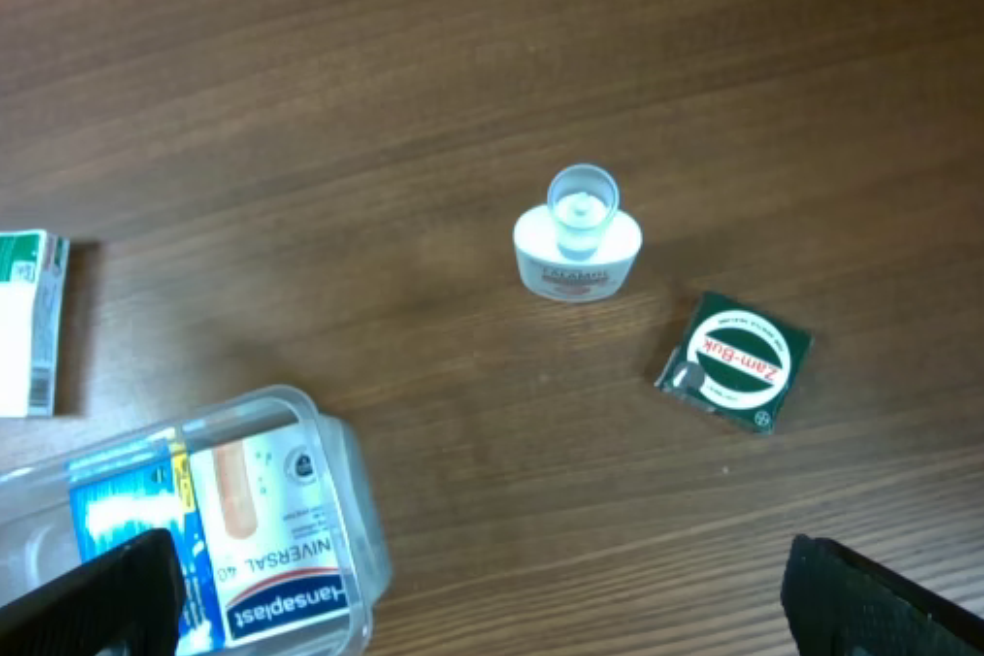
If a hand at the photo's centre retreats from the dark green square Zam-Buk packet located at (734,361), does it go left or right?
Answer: left
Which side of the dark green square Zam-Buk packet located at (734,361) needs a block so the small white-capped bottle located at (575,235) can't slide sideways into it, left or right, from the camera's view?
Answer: left
